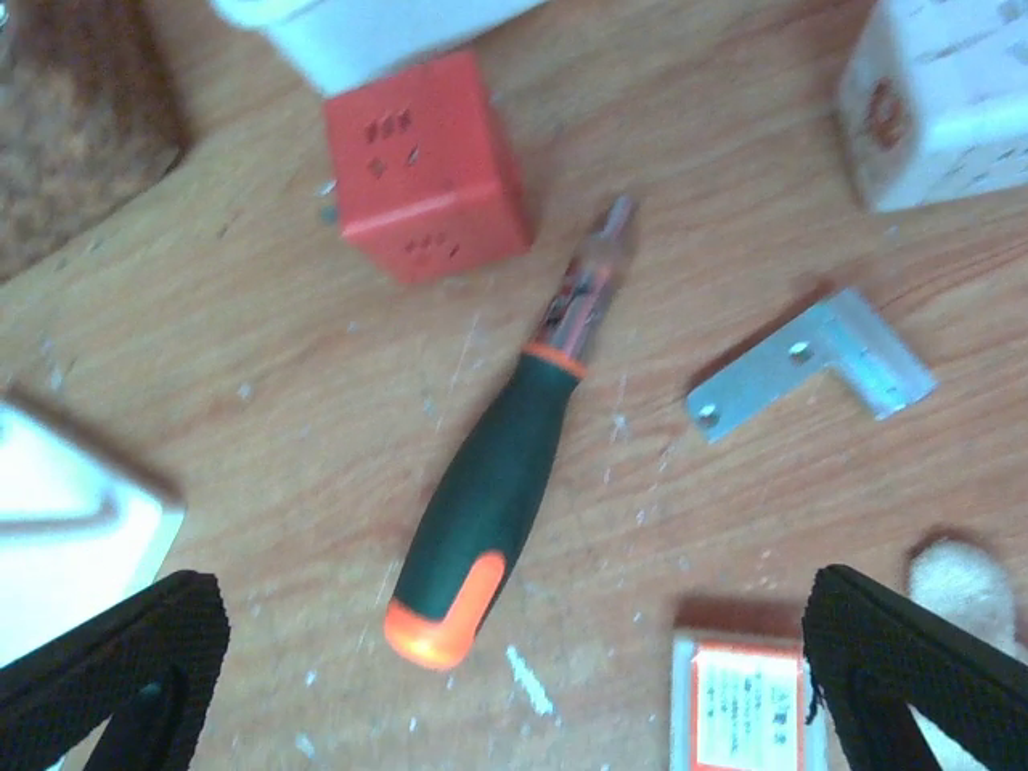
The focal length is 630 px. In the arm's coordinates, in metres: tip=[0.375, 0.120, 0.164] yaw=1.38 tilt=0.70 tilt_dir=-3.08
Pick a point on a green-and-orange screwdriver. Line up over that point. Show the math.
Green-and-orange screwdriver: at (479, 514)
Going straight down, the gripper lands at: (601, 545)
Offset right in the image ≈ -0.038 m
Offset up in the image ≈ 0.011 m
Image right, in the arm's axes = (cos(yaw), sin(yaw)) = (cos(1.38), sin(1.38)) = (0.190, 0.982)
Image up, in the arm's axes = (-sin(yaw), cos(yaw)) = (-0.982, 0.190)
Move = offset right × image right + offset up × image up = -0.038 × (0.190, 0.982) + 0.011 × (-0.982, 0.190) = (-0.018, -0.035) m
Goal = tip + move = (0.375, 0.120) + (-0.018, -0.035) = (0.357, 0.085) m
Distance to move = √((-0.018)² + (-0.035)²) = 0.039 m
Already lined up (within 0.02 m)? 0.039 ≥ 0.02, so no
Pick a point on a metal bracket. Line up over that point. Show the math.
Metal bracket: at (840, 336)
Going straight down, the gripper lands at: (601, 545)
Offset right in the image ≈ 0.089 m
Offset up in the image ≈ 0.073 m
Image right, in the arm's axes = (cos(yaw), sin(yaw)) = (cos(1.38), sin(1.38)) = (0.190, 0.982)
Image up, in the arm's axes = (-sin(yaw), cos(yaw)) = (-0.982, 0.190)
Move = offset right × image right + offset up × image up = 0.089 × (0.190, 0.982) + 0.073 × (-0.982, 0.190) = (-0.055, 0.101) m
Goal = tip + move = (0.375, 0.120) + (-0.055, 0.101) = (0.320, 0.221) m
Distance to move = √((-0.055)² + 0.101²) = 0.115 m
Already lined up (within 0.02 m)? 0.115 ≥ 0.02, so no
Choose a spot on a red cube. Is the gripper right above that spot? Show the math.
Red cube: at (429, 193)
Going straight down, the gripper lands at: (601, 545)
Offset right in the image ≈ -0.048 m
Offset up in the image ≈ 0.119 m
Image right, in the arm's axes = (cos(yaw), sin(yaw)) = (cos(1.38), sin(1.38)) = (0.190, 0.982)
Image up, in the arm's axes = (-sin(yaw), cos(yaw)) = (-0.982, 0.190)
Move = offset right × image right + offset up × image up = -0.048 × (0.190, 0.982) + 0.119 × (-0.982, 0.190) = (-0.126, -0.025) m
Goal = tip + move = (0.375, 0.120) + (-0.126, -0.025) = (0.249, 0.095) m
Distance to move = √((-0.126)² + (-0.025)²) = 0.128 m
Lined up (within 0.02 m)? 0.128 ≥ 0.02, so no
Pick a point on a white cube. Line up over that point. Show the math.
White cube: at (934, 89)
Going straight down, the gripper lands at: (601, 545)
Offset right in the image ≈ 0.109 m
Offset up in the image ≈ 0.135 m
Image right, in the arm's axes = (cos(yaw), sin(yaw)) = (cos(1.38), sin(1.38)) = (0.190, 0.982)
Image up, in the arm's axes = (-sin(yaw), cos(yaw)) = (-0.982, 0.190)
Move = offset right × image right + offset up × image up = 0.109 × (0.190, 0.982) + 0.135 × (-0.982, 0.190) = (-0.112, 0.133) m
Goal = tip + move = (0.375, 0.120) + (-0.112, 0.133) = (0.263, 0.253) m
Distance to move = √((-0.112)² + 0.133²) = 0.174 m
Already lined up (within 0.02 m)? 0.174 ≥ 0.02, so no
